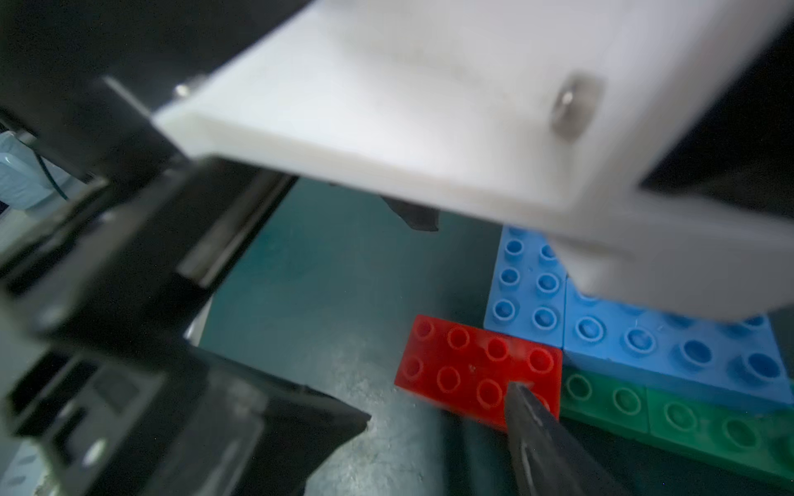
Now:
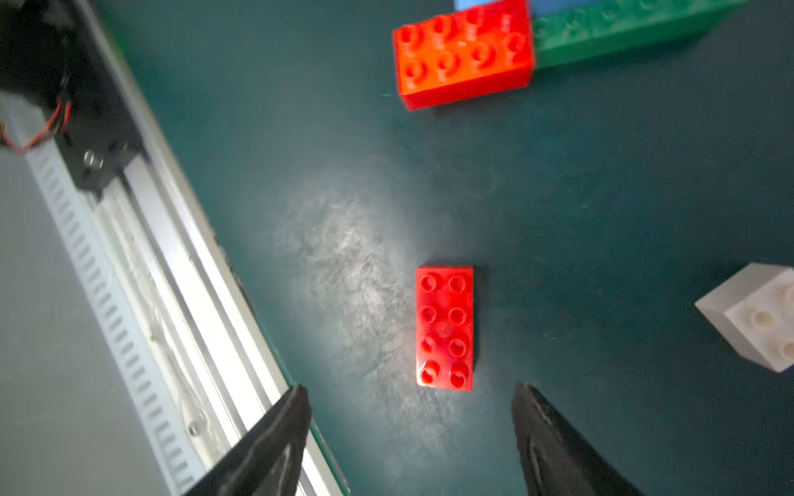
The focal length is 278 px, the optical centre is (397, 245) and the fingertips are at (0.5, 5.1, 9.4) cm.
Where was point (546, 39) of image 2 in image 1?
[584, 405]
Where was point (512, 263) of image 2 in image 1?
out of view
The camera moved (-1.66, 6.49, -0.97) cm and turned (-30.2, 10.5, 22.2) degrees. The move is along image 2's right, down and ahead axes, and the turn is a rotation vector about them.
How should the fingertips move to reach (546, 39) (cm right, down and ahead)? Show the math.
In image 1: (584, 405)
Lens distortion: small, but non-square pixels can throw off triangulation
Depth by eye ≈ 14.3 cm
Right of the camera ≈ 7.6 cm
Down from the camera ≈ -9.9 cm
Offset = (right, down, depth) − fingertips = (7.6, -9.9, 14.3) − (0.5, 5.1, 9.4) = (7.1, -15.0, 4.9) cm
Between the fingers? no
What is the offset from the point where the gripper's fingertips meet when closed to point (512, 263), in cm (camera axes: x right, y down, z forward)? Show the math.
In image 1: out of view, so can't triangulate
Depth by eye ≈ 16.9 cm
Right of the camera = (x − centre x) × depth / focal length = (512 − 397) × 16.9 / 278 = 7.0 cm
Down from the camera = (y − centre y) × depth / focal length = (263 − 245) × 16.9 / 278 = 1.1 cm
Offset = (right, down, depth) − fingertips = (7.0, 1.1, 16.9) − (0.5, 5.1, 9.4) = (6.5, -4.0, 7.5) cm
Between the fingers? no
